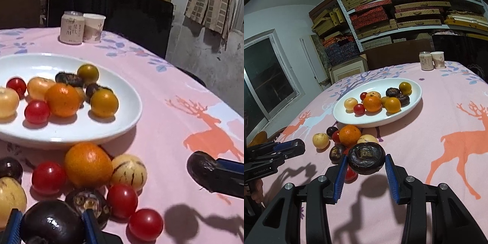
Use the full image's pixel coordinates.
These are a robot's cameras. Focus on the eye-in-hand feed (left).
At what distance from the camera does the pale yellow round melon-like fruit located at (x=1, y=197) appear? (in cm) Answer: 14.2 cm.
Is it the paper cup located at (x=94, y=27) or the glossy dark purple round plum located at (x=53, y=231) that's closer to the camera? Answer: The glossy dark purple round plum.
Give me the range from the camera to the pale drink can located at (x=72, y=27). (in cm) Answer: 58.7 cm.
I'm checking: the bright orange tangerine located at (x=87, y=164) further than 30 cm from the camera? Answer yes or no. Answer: No.
